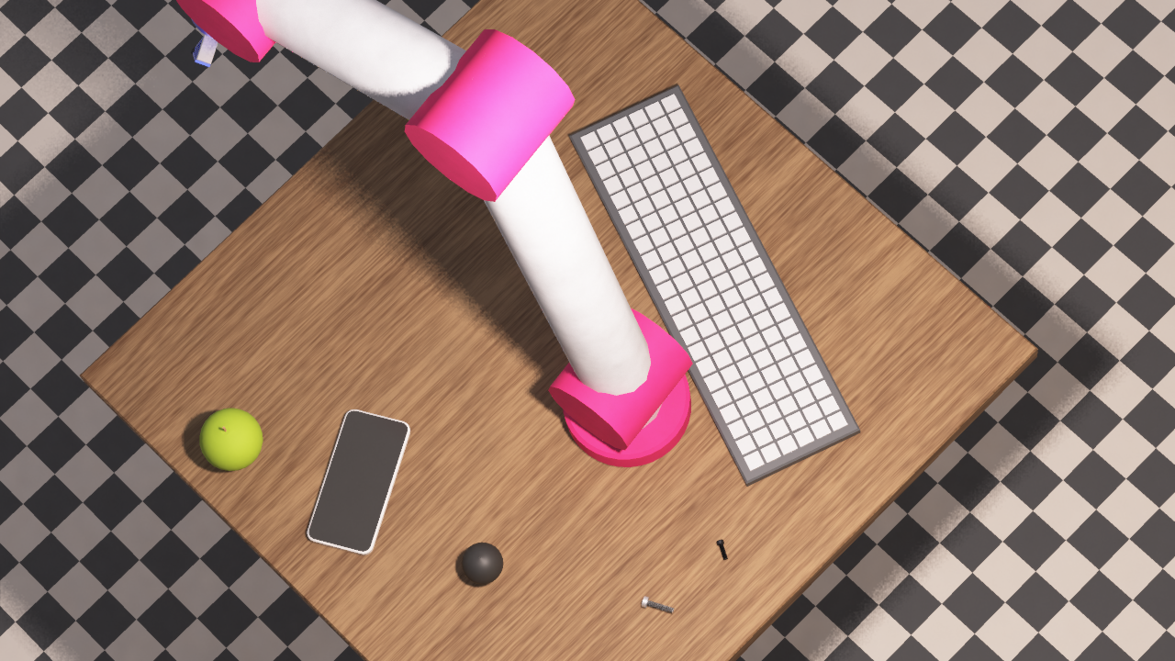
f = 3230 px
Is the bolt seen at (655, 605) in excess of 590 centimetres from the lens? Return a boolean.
False

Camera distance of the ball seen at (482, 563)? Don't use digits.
Three hundred twenty-seven centimetres.

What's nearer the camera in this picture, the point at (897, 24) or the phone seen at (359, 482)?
The phone seen at (359, 482).

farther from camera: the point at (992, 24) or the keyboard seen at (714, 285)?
The point at (992, 24).

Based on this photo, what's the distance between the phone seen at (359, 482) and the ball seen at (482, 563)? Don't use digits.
Seventeen centimetres.

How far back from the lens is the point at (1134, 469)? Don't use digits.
Four hundred seven centimetres.

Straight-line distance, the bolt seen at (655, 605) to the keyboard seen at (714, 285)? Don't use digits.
Thirty-five centimetres.

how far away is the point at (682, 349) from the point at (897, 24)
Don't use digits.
One hundred nineteen centimetres.

